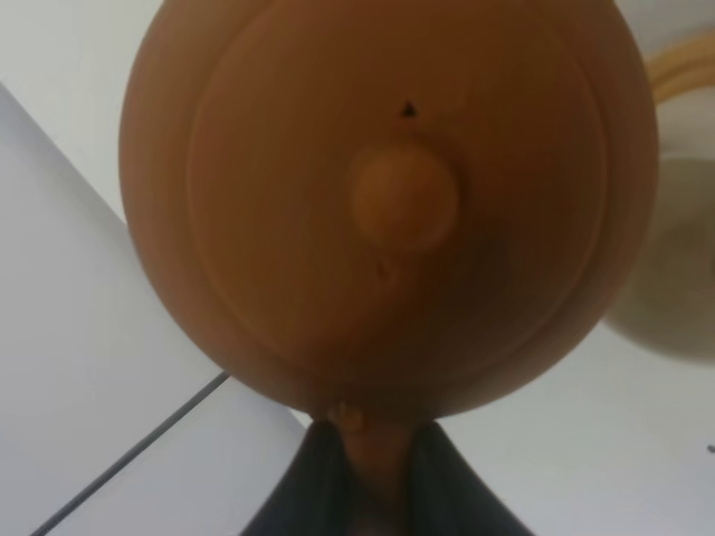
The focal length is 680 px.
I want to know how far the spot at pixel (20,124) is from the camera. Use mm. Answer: 315
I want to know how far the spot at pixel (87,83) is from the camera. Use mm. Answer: 281
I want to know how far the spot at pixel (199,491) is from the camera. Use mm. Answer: 324
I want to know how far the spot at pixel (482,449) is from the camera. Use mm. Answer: 295
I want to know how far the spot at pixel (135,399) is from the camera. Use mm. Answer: 315
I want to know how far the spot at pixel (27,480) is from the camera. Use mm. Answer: 296
